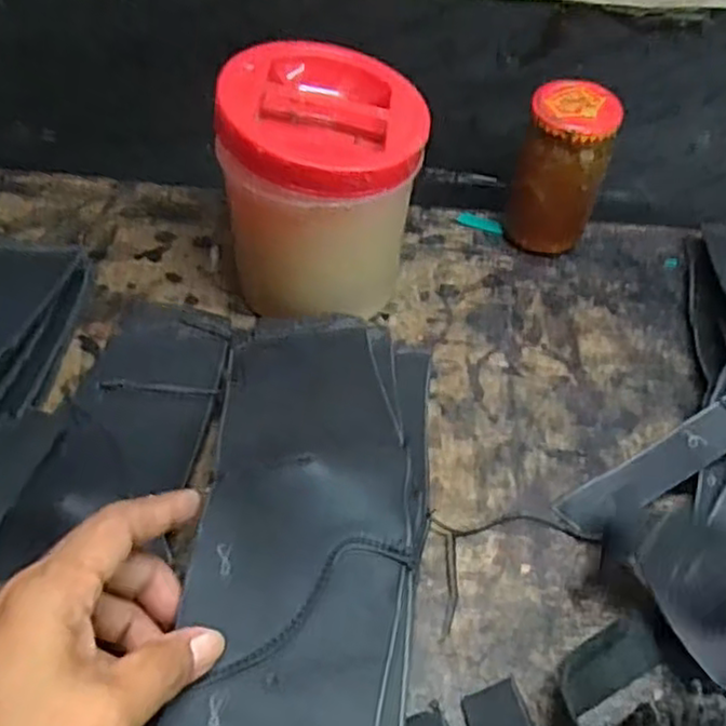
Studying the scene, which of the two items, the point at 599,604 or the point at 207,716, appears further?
the point at 599,604

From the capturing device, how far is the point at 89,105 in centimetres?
61.8

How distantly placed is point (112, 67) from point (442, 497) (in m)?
0.423

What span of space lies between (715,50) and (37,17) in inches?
19.71

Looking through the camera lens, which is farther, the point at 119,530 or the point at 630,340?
the point at 630,340

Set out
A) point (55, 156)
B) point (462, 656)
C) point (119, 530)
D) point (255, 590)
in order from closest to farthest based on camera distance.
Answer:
point (119, 530) < point (255, 590) < point (462, 656) < point (55, 156)

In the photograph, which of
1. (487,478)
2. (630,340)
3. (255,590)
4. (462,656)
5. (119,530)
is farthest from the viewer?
(630,340)

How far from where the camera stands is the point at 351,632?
29.7 cm

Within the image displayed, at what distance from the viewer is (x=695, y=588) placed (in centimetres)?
26.4

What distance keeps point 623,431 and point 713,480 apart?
0.065 m

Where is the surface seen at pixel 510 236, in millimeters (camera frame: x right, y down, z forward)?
(111, -96, 579)

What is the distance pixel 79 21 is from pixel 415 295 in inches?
13.06

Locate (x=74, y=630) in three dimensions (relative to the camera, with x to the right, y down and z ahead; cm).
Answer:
(-9.0, 8.3, 23.8)

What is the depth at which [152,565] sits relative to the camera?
307 mm

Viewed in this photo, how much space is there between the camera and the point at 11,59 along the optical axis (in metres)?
0.602

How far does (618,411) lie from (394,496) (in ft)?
0.717

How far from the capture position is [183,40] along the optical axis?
574mm

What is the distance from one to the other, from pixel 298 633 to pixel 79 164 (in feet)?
1.620

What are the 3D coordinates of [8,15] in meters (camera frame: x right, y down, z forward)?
(-0.269, -0.263, 0.581)

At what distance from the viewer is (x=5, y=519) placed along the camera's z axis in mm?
356

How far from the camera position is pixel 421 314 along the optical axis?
0.528 meters

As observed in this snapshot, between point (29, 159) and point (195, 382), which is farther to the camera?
point (29, 159)

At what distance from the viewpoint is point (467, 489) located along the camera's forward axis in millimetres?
437
